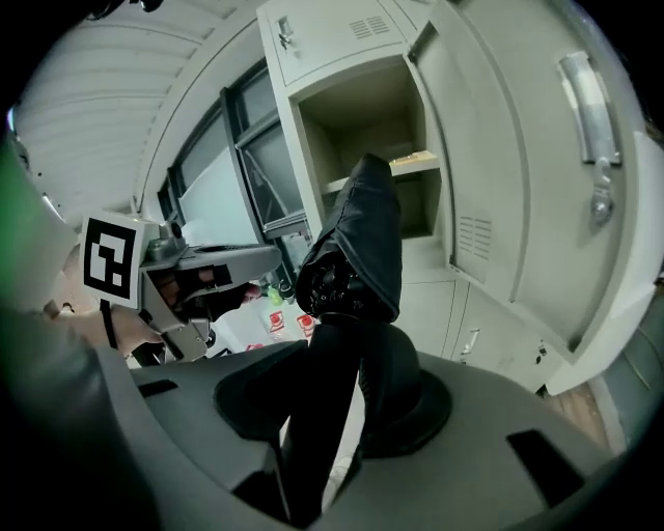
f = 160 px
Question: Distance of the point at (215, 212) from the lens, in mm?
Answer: 1525 mm

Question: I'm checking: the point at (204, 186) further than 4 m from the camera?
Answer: No

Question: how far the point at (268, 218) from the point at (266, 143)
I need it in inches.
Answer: 25.0 in

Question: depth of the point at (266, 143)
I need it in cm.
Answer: 102.7 cm

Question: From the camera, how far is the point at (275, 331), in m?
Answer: 1.001 m

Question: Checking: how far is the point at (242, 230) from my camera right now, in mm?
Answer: 1457 mm

